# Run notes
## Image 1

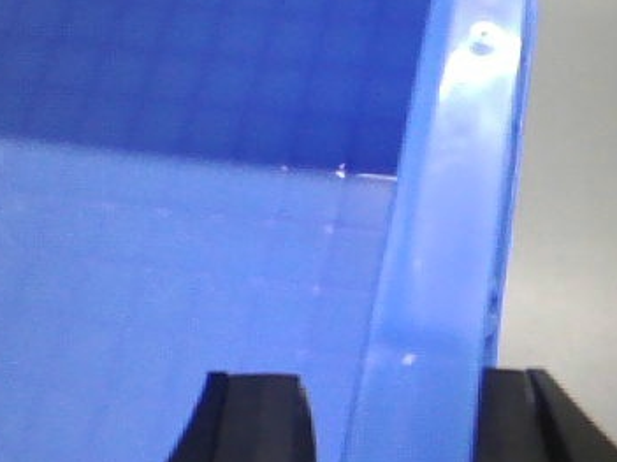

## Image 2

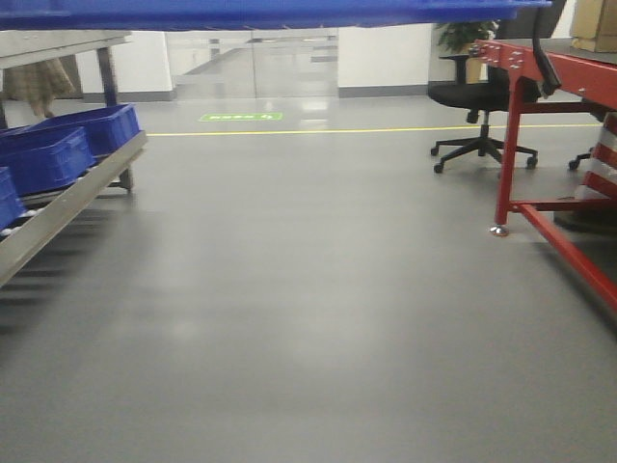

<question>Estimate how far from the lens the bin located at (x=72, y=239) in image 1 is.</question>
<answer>30.1cm</answer>
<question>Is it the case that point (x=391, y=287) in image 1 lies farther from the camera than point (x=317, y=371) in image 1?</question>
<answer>nope</answer>
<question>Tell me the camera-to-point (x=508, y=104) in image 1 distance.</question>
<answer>10.8cm</answer>
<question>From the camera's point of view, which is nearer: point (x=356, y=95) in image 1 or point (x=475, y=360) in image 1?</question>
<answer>point (x=475, y=360) in image 1</answer>
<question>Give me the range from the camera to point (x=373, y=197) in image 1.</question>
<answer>30.0cm</answer>
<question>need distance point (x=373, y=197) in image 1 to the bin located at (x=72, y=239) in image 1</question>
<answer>10.3cm</answer>
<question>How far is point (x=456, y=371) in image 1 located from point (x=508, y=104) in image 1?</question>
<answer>3.4cm</answer>
